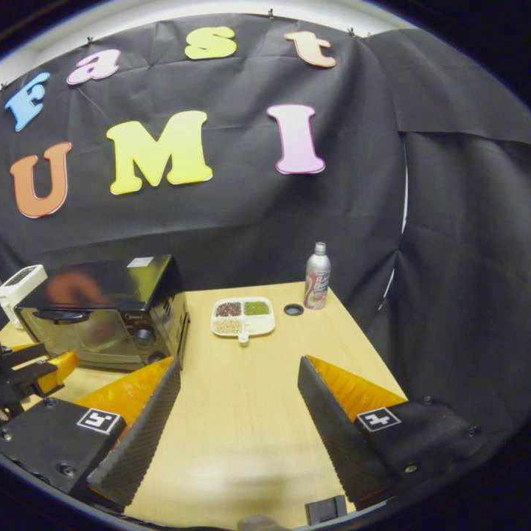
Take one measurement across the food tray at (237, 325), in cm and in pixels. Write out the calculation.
True span ≈ 15.8 cm
Edge pixels: (211, 320), (274, 320)
Span in the image = 274 − 211 = 63 px
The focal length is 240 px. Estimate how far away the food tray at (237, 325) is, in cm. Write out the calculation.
Depth = focal length × true span ÷ span in the image = 240 × 15.8 ÷ 63 = 60.2 cm
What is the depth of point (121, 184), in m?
0.660
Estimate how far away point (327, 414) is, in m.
0.085
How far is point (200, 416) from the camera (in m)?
0.332
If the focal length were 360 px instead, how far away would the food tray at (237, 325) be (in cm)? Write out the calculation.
Depth = focal length × true span ÷ span in the image = 360 × 15.8 ÷ 63 = 90.3 cm
